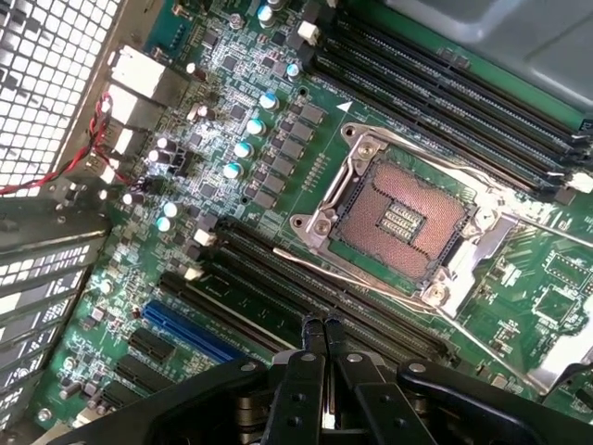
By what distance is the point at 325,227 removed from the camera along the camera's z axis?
0.194m

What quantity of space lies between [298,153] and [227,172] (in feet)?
0.130

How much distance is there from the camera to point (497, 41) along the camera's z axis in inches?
6.57

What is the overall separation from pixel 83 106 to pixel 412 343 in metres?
0.207

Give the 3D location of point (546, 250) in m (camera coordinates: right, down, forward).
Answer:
(0.129, 0.012, 0.186)

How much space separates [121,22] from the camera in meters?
0.168

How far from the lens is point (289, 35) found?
0.623 ft

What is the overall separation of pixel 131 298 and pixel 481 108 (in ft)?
0.727

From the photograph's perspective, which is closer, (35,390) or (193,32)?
(193,32)

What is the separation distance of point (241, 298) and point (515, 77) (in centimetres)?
17.8

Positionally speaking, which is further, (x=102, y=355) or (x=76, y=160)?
(x=102, y=355)

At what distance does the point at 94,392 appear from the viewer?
0.228 meters

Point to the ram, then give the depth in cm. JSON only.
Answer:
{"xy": [254, 298], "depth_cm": 20.1}

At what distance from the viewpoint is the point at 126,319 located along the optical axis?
0.223 metres

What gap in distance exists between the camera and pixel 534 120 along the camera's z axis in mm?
177

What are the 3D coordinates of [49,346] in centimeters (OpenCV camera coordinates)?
(-15.3, 7.4, 22.5)

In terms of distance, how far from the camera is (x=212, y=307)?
0.201 m

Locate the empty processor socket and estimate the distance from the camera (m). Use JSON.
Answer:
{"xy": [399, 218], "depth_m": 0.194}
